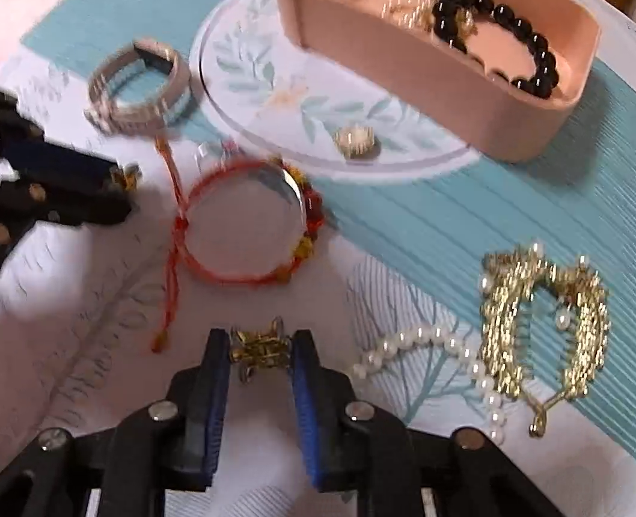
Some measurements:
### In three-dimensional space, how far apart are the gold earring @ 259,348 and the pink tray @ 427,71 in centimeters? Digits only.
13.6

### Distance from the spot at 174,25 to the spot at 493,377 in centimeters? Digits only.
28.4

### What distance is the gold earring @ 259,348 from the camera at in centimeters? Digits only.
12.8

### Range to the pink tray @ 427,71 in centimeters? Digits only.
14.5

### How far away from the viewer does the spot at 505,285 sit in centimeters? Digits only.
14.0

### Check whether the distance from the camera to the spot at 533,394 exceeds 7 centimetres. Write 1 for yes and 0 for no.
1

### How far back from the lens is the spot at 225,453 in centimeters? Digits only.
13.1

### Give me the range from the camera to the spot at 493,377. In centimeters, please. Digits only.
13.4

